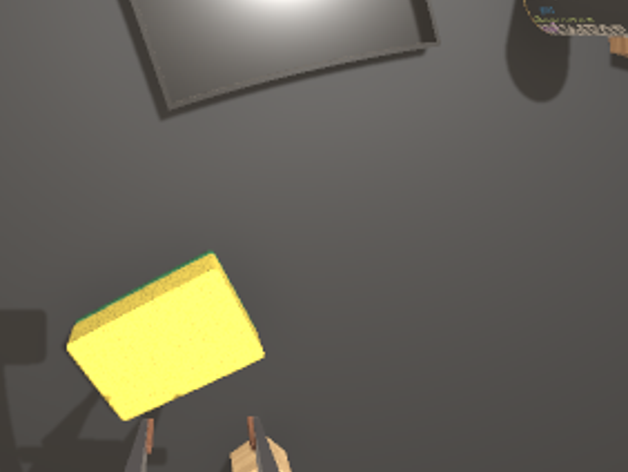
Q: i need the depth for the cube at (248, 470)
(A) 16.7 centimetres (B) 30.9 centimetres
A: B
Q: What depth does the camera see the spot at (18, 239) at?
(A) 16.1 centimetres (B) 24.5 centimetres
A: B
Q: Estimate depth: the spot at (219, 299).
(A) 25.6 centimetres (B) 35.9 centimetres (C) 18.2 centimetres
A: A
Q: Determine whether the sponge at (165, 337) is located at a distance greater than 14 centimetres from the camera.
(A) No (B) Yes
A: B
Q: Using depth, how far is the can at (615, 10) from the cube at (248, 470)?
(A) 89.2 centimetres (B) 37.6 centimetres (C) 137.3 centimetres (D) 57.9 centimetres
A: B
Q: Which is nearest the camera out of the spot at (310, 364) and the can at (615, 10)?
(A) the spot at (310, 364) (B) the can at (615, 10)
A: B
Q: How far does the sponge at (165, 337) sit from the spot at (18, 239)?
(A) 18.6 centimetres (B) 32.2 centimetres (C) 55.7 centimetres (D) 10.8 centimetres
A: D
